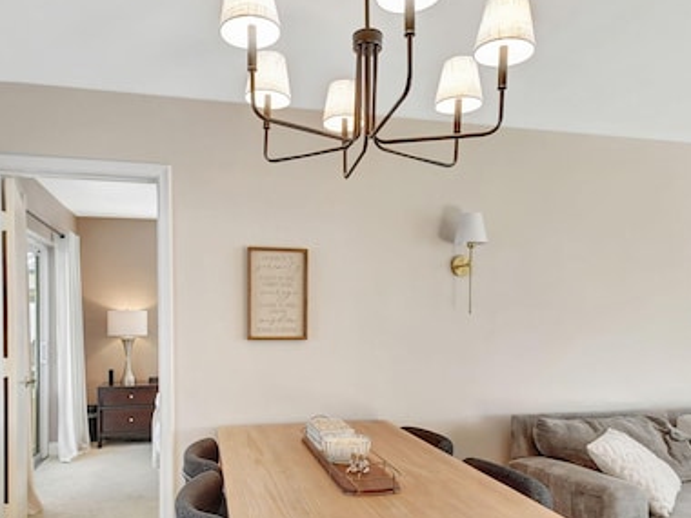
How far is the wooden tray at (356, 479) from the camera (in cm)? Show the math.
Endpoints: (303, 444), (394, 472)
Actual size ≈ 31.1 cm
Apparent size = √((394 − 303)² + (472 − 444)²) = 95 px
Focal length ≈ 530 px
Distance = focal length × actual size ÷ apparent size = 530 × 31.1 ÷ 95 = 173.5 cm
